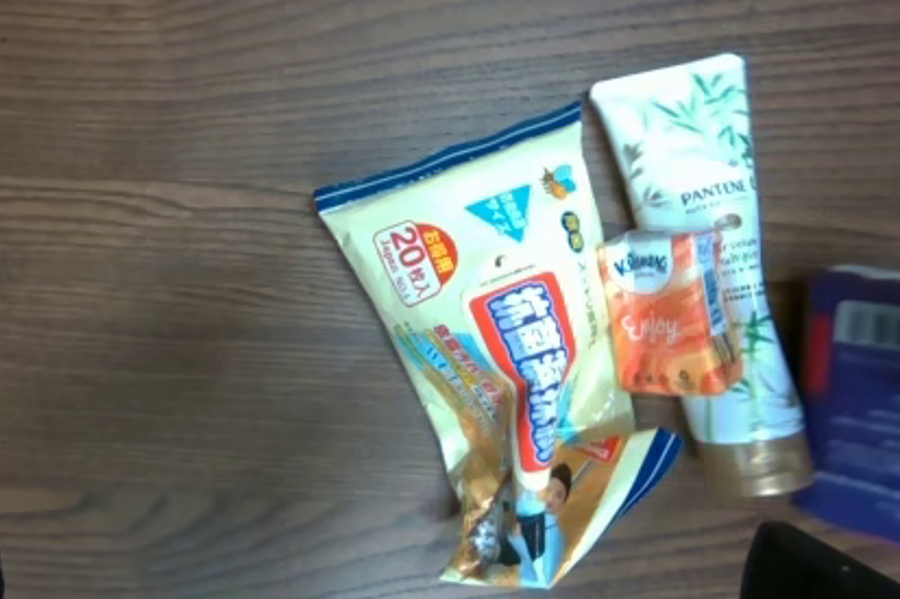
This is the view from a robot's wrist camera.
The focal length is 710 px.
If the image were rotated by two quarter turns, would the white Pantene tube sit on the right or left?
Left.
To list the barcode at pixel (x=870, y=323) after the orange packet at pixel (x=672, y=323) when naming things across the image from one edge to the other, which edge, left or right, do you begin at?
Left.
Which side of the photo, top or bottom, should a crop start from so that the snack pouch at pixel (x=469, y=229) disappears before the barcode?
Top.
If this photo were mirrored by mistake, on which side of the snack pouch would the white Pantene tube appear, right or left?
Left.
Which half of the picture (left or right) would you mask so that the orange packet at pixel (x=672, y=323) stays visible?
Left.
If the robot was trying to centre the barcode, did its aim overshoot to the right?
No.
